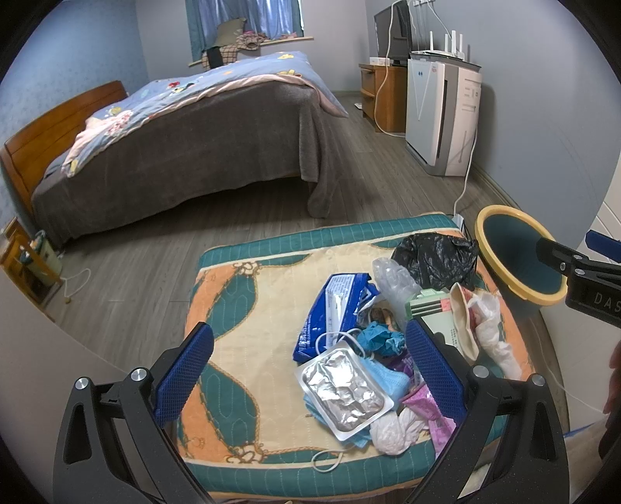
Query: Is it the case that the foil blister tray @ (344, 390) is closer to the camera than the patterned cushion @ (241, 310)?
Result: Yes.
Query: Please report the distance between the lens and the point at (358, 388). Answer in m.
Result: Somewhere near 0.21 meters.
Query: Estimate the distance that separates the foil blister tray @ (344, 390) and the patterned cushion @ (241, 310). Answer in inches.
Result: Around 8 inches, point to point.
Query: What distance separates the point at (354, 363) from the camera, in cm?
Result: 23 centimeters or so.
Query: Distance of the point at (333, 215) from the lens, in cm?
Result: The depth is 86 centimeters.
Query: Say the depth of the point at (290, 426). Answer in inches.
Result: It's about 9 inches away.
